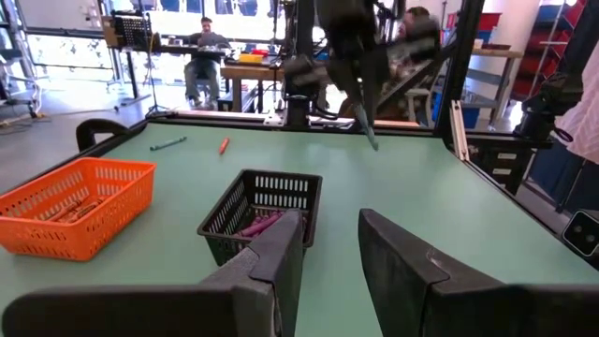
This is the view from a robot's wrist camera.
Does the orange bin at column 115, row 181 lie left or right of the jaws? left
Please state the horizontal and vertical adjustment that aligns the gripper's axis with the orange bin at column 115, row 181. left by 0.279 m, down by 0.105 m
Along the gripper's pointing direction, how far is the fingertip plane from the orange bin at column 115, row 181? 0.302 m
